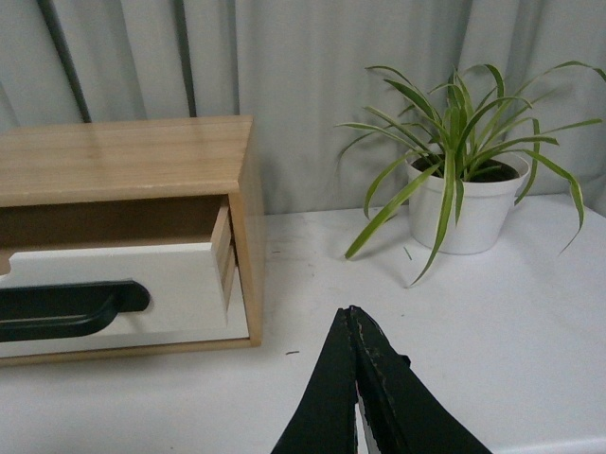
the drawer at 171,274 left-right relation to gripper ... left
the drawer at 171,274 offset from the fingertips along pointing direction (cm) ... 14.1
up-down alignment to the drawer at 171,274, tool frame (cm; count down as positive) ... 9.2
